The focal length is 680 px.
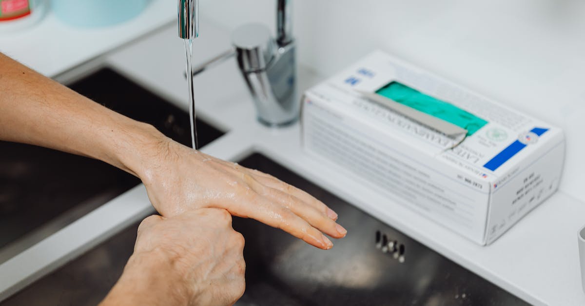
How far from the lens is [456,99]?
98 cm

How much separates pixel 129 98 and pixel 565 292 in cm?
83

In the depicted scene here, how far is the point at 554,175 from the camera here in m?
0.94

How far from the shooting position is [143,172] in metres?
0.85

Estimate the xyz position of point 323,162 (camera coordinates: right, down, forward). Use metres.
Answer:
(0.05, 0.01, 1.06)

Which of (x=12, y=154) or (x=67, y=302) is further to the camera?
(x=12, y=154)

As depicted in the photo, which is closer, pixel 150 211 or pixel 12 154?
pixel 150 211

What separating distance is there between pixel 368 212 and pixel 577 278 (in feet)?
0.97

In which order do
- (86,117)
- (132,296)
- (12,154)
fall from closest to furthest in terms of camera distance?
1. (132,296)
2. (86,117)
3. (12,154)

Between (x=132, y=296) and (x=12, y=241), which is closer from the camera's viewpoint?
(x=132, y=296)

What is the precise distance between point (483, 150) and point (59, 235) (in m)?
0.59

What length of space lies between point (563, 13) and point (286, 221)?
44 centimetres

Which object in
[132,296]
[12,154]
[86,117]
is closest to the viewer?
[132,296]

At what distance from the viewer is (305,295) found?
3.50ft

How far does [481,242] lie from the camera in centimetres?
91

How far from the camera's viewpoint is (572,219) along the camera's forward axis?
95cm

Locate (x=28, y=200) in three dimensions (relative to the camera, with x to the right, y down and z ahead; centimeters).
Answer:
(-50, 9, 130)

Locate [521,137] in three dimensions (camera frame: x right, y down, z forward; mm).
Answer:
(300, -20, 895)

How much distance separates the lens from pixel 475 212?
34.6 inches

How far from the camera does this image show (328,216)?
0.83 metres

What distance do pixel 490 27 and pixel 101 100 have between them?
74 cm

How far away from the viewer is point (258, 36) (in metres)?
1.03

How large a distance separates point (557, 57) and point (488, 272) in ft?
0.98
